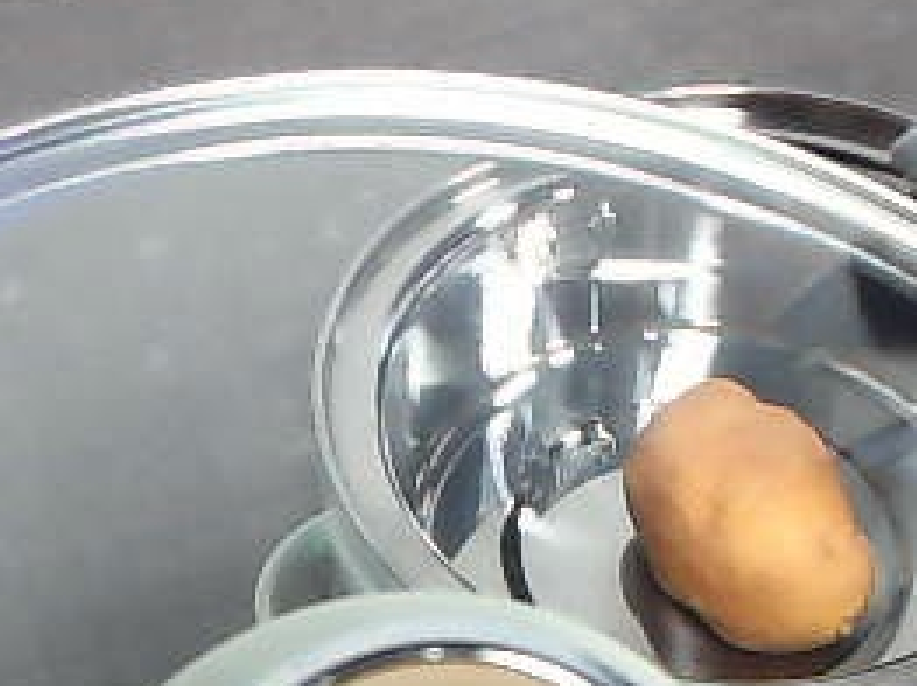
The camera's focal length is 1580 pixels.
The real-world length of the orange-brown potato at column 743, row 512 comes to approximately 0.088 m.
The orange-brown potato at column 743, row 512 is approximately 0.061 m in width.
